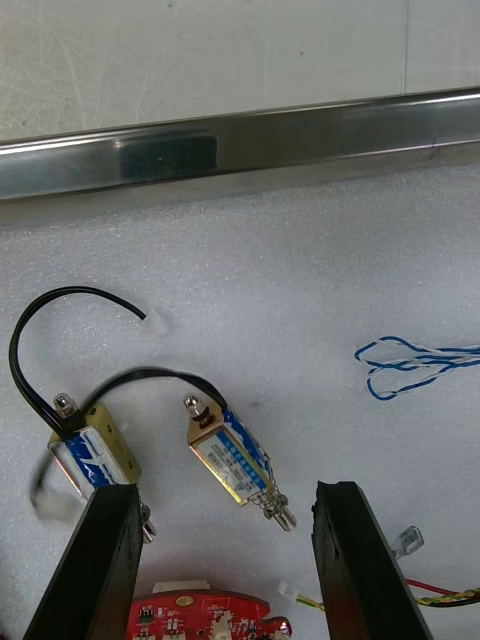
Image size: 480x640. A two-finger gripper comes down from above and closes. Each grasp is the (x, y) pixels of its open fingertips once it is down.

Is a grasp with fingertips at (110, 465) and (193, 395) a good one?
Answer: No

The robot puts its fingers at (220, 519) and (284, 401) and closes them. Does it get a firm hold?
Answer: Yes

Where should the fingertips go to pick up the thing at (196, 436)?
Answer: [[214, 501], [300, 439]]

